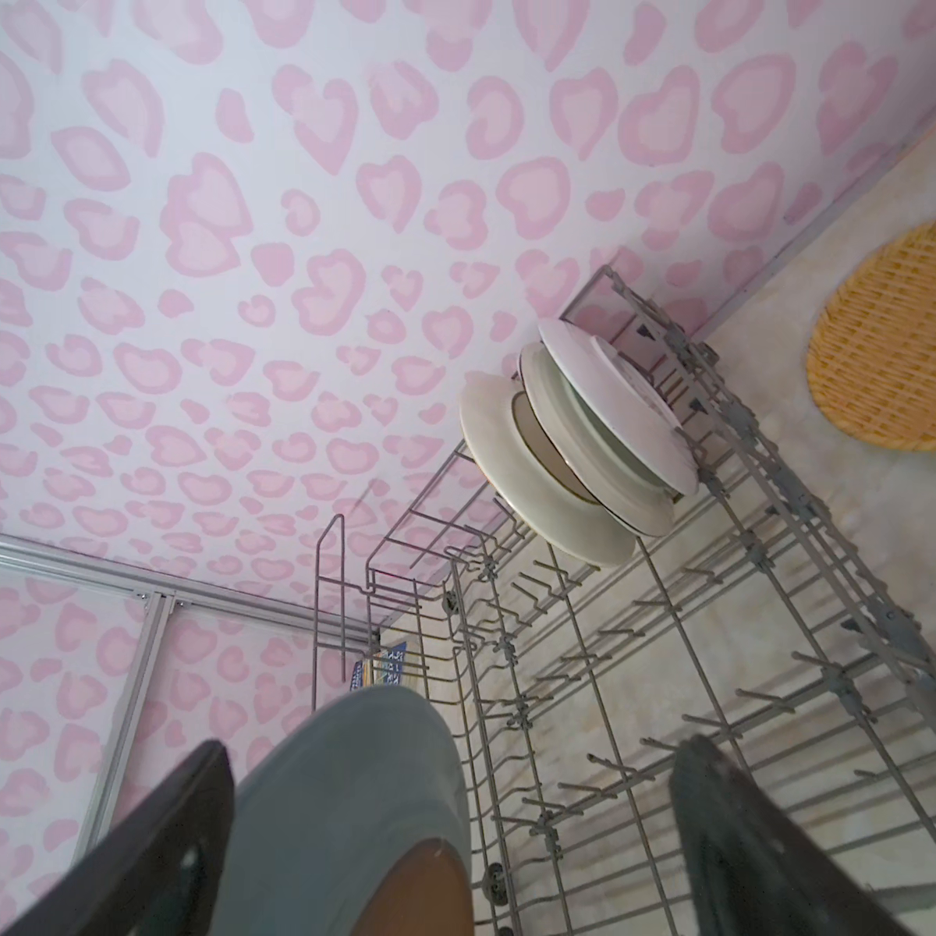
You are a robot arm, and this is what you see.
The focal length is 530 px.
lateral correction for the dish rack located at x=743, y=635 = Right
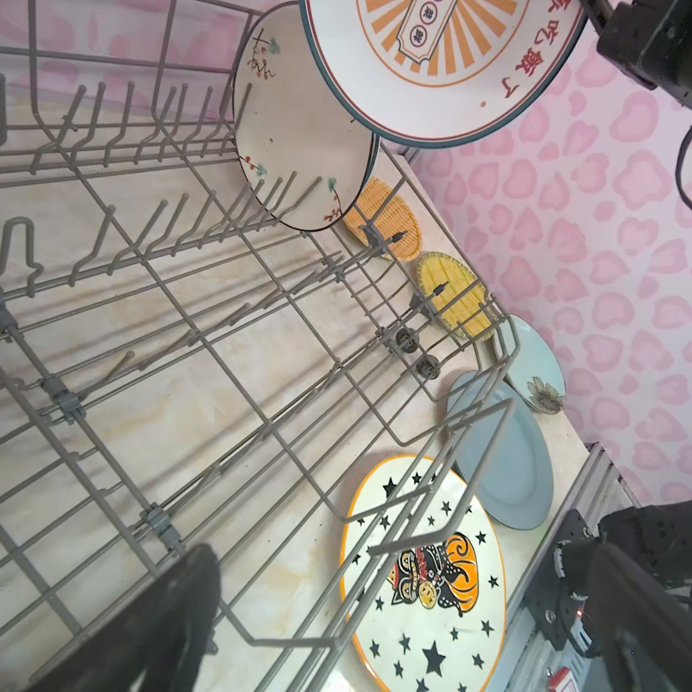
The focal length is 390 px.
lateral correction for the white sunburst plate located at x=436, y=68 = Right
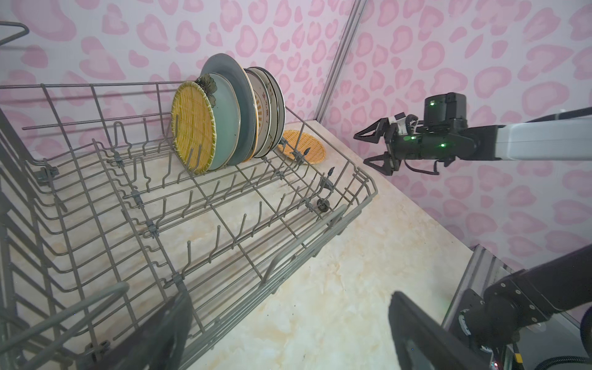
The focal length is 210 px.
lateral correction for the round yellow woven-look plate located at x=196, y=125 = Left
